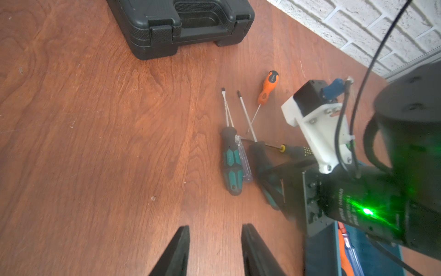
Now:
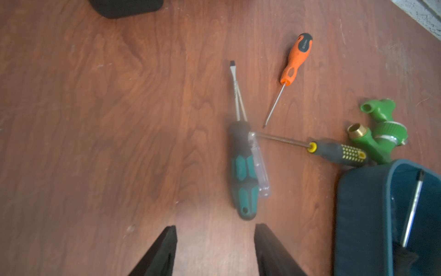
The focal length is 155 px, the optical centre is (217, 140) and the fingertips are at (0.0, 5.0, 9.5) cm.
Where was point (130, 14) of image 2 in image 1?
[155, 57]
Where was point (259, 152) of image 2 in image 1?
[243, 150]
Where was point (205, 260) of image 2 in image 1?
[205, 226]
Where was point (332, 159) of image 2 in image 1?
[298, 157]
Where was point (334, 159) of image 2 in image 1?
[299, 157]
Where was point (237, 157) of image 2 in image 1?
[227, 150]
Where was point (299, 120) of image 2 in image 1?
[272, 129]
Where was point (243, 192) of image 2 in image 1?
[232, 174]
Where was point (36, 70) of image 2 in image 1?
[96, 91]
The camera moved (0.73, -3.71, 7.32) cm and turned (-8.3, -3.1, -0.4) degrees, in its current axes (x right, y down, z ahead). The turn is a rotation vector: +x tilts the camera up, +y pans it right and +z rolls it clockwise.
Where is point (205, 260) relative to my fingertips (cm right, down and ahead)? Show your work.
In image 1: (205, 226)
Lens distortion: small
Corrected for the turn = (205, 226) rotated by (8.3, 3.1, 0.4) degrees = (213, 198)
Disparity in y = 198 − 260 = -62 px
Pixels from centre = 198 − 140 = 58 px
Depth = (focal length × move down − pixels from centre × move ahead) ÷ disparity = (155 × (-3.71) − 58 × 7.32) ÷ (-62) = (-575.05 − 424.56) ÷ (-62) = -999.61 ÷ (-62) = 16.1 cm
Right of the camera ≈ -1.2 cm
Down from the camera ≈ 11.6 cm
Offset = (right, down, depth) − fingertips = (-1.2, 11.6, 16.1) − (0.0, 5.0, 9.5) = (-1.2, 6.6, 6.6) cm
Would closing now pinch that exact spot? no
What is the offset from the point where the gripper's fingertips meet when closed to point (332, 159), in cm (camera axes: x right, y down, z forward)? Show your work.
In image 1: (298, 157)
Lens distortion: small
Corrected for the turn = (298, 157) rotated by (8.3, 3.1, 0.4) degrees = (308, 135)
Disparity in x = 308 − 332 = -24 px
Pixels from centre = 308 − 217 = 91 px
Depth = (focal length × move right − pixels from centre × move ahead) ÷ disparity = (155 × 0.73 − 91 × 7.32) ÷ (-24) = (113.15 − 666.12) ÷ (-24) = -552.97 ÷ (-24) = 23.0 cm
Right of the camera ≈ 17.2 cm
Down from the camera ≈ 2.6 cm
Offset = (right, down, depth) − fingertips = (17.2, 2.6, 23.0) − (0.0, 5.0, 9.5) = (17.2, -2.4, 13.5) cm
Would closing now pinch that exact spot? no
